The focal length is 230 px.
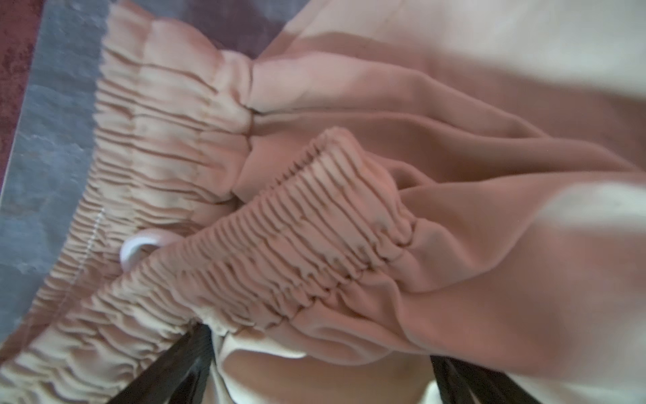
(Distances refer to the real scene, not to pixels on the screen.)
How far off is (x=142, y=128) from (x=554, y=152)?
0.145 metres

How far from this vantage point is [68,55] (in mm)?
97

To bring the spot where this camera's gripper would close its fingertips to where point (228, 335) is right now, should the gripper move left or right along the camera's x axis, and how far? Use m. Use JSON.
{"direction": "left", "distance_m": 0.031}

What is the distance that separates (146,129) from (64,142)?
6.1cm

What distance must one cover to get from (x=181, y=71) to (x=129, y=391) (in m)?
0.089

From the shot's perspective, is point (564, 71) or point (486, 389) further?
point (564, 71)

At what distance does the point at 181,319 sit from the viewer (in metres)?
0.077

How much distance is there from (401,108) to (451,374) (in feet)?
0.297

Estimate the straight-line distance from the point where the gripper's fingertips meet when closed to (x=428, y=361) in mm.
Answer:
44

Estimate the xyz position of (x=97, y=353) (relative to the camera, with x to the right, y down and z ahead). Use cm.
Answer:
(-8.1, 5.2, 8.3)

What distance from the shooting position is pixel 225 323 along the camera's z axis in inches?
2.97

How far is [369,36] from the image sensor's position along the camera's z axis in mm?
91

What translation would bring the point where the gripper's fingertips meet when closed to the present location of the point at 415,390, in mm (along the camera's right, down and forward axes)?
(38, 18, -6)

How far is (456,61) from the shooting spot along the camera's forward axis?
0.090 meters

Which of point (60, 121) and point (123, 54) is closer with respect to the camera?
point (123, 54)

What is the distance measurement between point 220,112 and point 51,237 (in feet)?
0.353

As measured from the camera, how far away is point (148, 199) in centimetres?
8.5

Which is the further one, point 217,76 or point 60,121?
point 60,121

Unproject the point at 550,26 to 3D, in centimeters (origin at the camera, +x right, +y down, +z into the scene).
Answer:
(8.7, -6.2, 8.6)

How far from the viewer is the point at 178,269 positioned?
7.5 cm

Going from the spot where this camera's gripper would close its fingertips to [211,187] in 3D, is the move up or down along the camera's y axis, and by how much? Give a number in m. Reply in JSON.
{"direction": "up", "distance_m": 0.055}

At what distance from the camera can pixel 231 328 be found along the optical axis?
2.99 inches

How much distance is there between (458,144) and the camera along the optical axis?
8.6 centimetres

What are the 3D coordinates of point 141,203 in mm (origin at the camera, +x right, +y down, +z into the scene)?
(-67, 1, 85)

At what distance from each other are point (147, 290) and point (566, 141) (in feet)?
0.504
